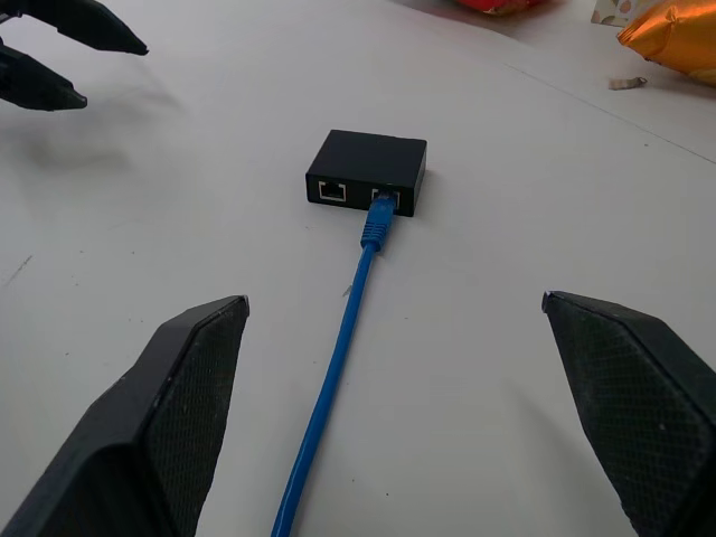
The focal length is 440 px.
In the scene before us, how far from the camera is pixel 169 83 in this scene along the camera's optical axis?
0.329 metres

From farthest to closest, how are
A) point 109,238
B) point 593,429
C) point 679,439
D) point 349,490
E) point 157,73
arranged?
point 157,73, point 109,238, point 349,490, point 593,429, point 679,439

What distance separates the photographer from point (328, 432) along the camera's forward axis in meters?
0.143

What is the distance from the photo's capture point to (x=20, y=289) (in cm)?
19.4

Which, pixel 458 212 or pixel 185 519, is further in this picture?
pixel 458 212

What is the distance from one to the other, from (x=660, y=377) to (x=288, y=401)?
11.3cm

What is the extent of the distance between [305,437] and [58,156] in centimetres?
24.3

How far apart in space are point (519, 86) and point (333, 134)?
170 mm

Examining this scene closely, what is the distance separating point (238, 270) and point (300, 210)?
0.048 meters

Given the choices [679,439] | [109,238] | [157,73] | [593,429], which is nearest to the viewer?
[679,439]

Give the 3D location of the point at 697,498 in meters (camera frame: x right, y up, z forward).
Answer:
(0.048, -0.032, 0.060)

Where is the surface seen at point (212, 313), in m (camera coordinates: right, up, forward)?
(-0.027, -0.009, 0.084)

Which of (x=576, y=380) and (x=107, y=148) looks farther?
(x=107, y=148)

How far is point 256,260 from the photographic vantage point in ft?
0.666

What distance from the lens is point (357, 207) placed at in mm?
224

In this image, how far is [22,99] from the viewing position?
9.89 inches

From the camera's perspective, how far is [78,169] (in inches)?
10.13

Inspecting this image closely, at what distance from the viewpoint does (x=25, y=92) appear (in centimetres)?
24.9

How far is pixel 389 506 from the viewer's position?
4.99 inches

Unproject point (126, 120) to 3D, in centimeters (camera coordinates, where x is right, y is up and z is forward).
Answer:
(-15.1, 9.9, 29.4)

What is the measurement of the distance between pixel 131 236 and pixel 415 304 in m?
0.143

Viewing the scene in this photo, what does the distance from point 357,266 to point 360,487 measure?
89mm

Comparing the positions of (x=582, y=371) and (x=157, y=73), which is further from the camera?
(x=157, y=73)
